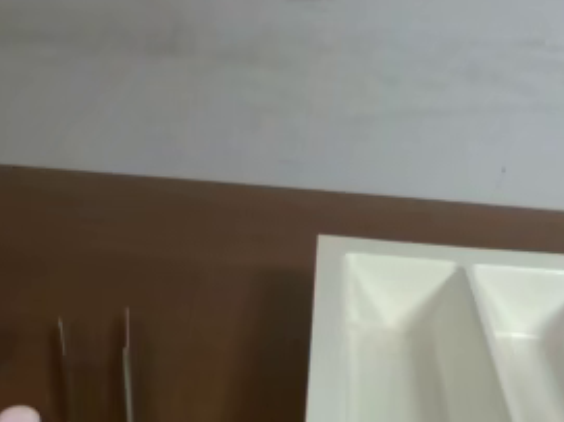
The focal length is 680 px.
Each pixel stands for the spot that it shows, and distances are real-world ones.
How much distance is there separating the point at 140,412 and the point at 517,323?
0.779 ft

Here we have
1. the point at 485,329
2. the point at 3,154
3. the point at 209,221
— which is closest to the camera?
the point at 485,329

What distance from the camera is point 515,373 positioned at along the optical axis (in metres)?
0.397

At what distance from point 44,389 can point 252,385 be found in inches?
4.47

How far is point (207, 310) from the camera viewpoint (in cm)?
43.8

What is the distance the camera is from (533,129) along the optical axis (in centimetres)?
58.6

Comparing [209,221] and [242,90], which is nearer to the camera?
[209,221]

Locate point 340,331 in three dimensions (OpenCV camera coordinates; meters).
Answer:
(0.029, 0.061, 0.336)

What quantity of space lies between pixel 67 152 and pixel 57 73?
0.073m

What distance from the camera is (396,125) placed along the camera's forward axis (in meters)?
0.596

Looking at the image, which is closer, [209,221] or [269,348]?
[269,348]

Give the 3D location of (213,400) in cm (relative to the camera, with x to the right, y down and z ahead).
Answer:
(-3.7, 10.3, 36.0)

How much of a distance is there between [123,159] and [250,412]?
344 millimetres

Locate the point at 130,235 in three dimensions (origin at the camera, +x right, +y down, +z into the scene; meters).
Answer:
(-0.118, 0.020, 0.527)

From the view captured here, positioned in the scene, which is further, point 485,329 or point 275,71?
point 275,71

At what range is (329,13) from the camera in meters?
0.564

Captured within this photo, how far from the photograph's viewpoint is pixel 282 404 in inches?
14.13

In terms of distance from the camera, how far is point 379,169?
614mm

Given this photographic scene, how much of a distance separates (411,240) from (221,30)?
0.235 m

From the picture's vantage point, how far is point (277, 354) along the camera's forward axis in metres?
0.399

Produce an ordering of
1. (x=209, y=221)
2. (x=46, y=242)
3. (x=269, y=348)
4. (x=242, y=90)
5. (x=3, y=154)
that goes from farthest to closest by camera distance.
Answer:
1. (x=3, y=154)
2. (x=242, y=90)
3. (x=209, y=221)
4. (x=46, y=242)
5. (x=269, y=348)

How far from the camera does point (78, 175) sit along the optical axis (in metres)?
0.630

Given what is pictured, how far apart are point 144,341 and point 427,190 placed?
1.044 ft
